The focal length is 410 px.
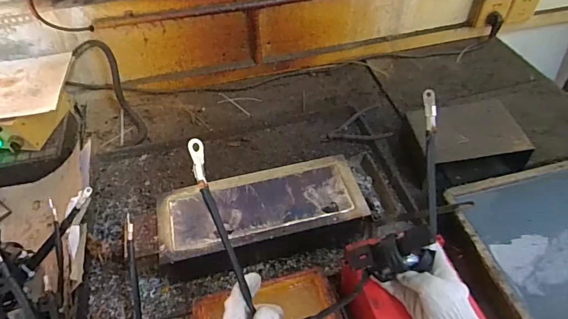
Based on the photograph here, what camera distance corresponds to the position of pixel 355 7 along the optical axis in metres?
1.093

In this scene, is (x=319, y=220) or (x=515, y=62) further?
(x=515, y=62)

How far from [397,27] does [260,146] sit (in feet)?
1.869

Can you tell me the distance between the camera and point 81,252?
67.7cm

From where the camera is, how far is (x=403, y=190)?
809 mm

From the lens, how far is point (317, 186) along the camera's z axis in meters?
0.728

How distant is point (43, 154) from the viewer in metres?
0.873

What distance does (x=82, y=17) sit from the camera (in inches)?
36.27

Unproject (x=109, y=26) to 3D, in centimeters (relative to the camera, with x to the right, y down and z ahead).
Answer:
(-40.2, -30.7, 94.4)

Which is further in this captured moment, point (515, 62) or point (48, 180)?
point (515, 62)

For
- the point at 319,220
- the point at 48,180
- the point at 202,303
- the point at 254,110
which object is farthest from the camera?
the point at 254,110

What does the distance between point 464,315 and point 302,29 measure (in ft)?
2.685

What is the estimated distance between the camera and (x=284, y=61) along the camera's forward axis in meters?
1.136

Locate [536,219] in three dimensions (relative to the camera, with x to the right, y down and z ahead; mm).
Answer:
(441, 104, 715)

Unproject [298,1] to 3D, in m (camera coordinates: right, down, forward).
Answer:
(0.036, -0.394, 1.022)

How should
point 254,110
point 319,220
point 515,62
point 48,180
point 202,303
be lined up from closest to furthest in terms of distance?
point 202,303 → point 319,220 → point 48,180 → point 254,110 → point 515,62

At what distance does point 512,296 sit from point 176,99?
852mm

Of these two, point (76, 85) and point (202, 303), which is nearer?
point (202, 303)

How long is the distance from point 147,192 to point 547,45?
1500 mm

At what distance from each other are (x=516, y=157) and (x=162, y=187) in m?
0.733

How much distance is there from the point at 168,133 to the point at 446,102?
696 mm

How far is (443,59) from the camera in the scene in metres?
1.192

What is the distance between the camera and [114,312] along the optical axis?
2.194 ft
